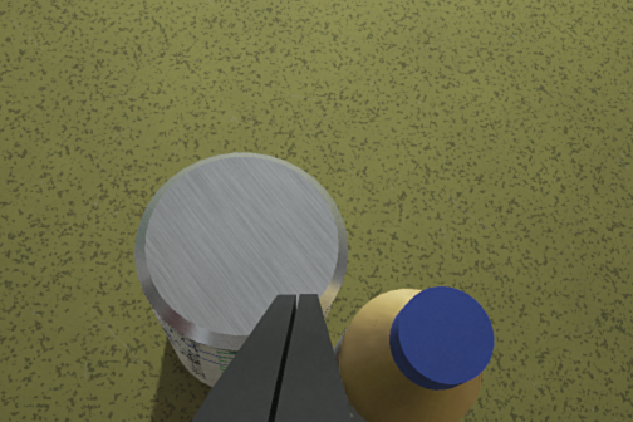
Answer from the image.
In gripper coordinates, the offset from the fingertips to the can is 0.023m left, 0.003m up and 0.038m forward.
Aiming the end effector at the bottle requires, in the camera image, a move down.
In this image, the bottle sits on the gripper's right.
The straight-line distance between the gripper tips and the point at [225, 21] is 0.266m.
